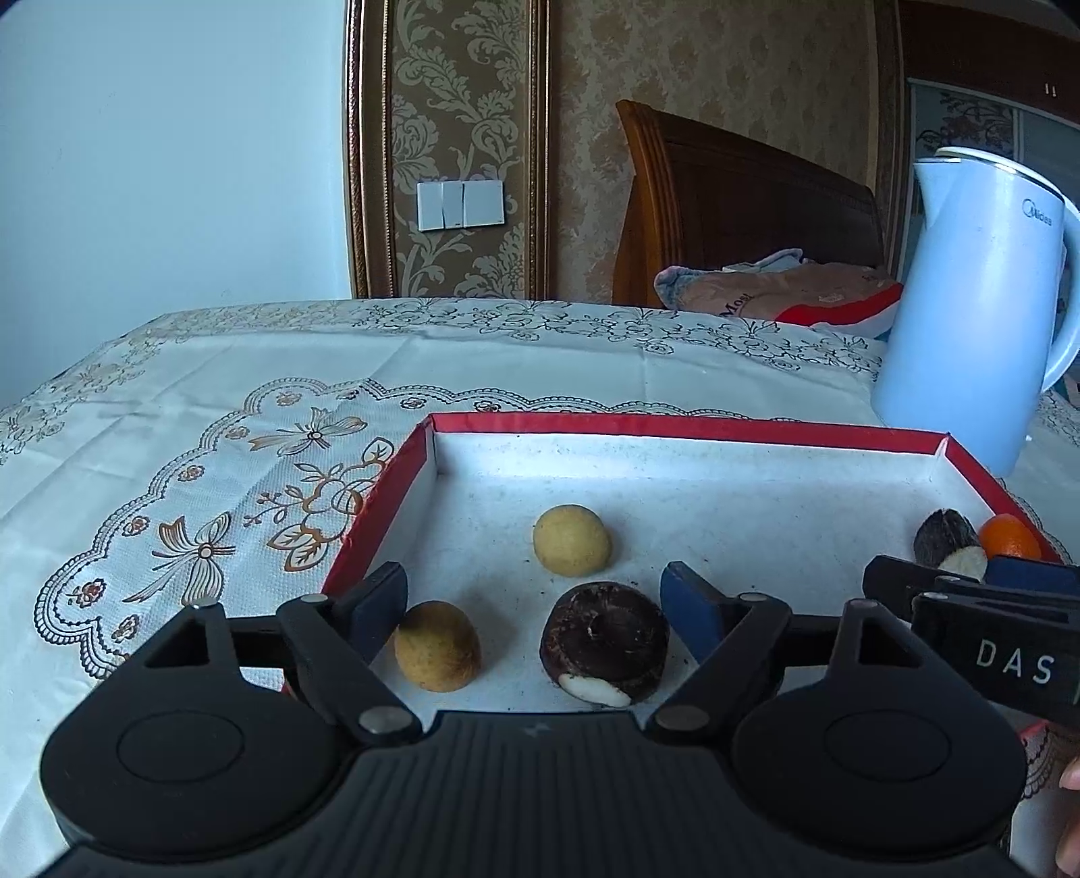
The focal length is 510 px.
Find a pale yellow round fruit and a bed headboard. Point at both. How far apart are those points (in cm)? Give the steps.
Pale yellow round fruit: pixel (572, 541), depth: about 18.5 cm
Bed headboard: pixel (714, 196), depth: about 112.7 cm
Gap across the image: about 81.8 cm
Depth gap = 112.7 - 18.5 = 94.2 cm
Total distance = sqrt(gap across the image^2 + depth gap^2) = sqrt(81.8^2 + 94.2^2) = 124.8 cm
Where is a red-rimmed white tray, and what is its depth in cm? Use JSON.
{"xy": [785, 510], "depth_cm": 23.2}
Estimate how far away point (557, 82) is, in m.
0.877
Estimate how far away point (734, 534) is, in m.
0.219
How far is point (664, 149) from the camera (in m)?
1.011
